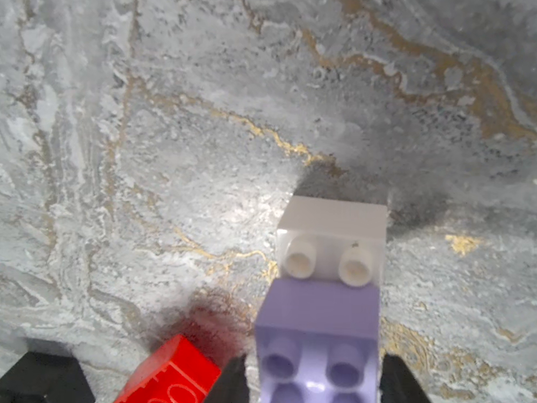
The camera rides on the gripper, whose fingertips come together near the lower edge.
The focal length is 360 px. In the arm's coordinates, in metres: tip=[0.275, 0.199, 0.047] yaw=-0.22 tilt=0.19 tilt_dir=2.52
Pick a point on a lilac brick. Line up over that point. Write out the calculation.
Lilac brick: at (313, 388)
Spot straight below the gripper: (320, 379)
Gap right in the picture ≈ 0.000 m
Gap up in the picture ≈ 0.005 m (measured in the arm's xy plane; from this camera angle, the point appears below the landing spot)
Picture right, in the arm's axes = (cos(yaw), sin(yaw)) = (cos(-0.22), sin(-0.22)) = (0.976, -0.218)
Picture up, in the arm's axes = (-sin(yaw), cos(yaw)) = (0.218, 0.976)
Move = gap right × picture right + gap up × picture up = 0.000 × (0.976, -0.218) + 0.005 × (0.218, 0.976) = (0.001, 0.005) m
Target = tip + move = (0.275, 0.199) + (0.001, 0.005) = (0.276, 0.204) m
Length of the move = √(0.001² + 0.005²) = 0.005 m
Lined up before the move (within 0.02 m)? 0.005 < 0.02, so yes
